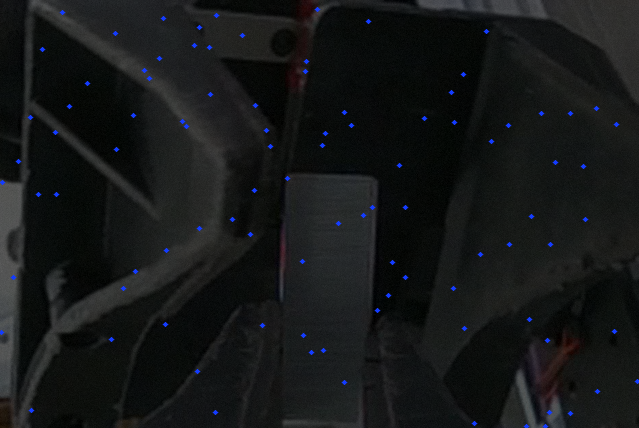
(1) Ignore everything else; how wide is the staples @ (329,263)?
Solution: About 1.3 cm
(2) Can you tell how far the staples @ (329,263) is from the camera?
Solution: About 14.9 cm
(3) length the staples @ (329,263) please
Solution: About 3.4 cm
